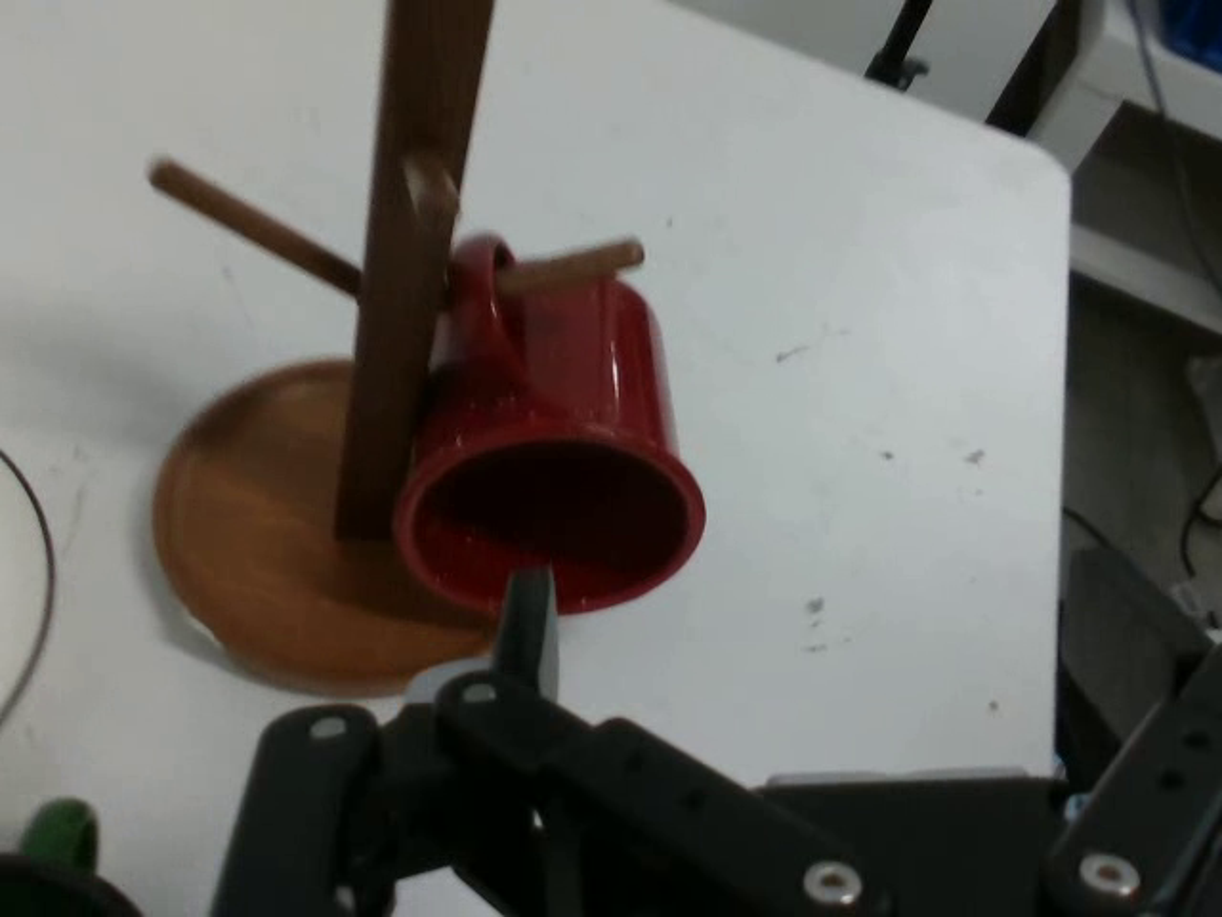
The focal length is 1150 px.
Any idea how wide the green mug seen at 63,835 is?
0.7 inches wide.
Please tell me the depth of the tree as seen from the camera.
Somewhere near 12.5 inches.
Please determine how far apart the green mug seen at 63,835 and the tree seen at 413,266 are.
roughly 7.0 inches
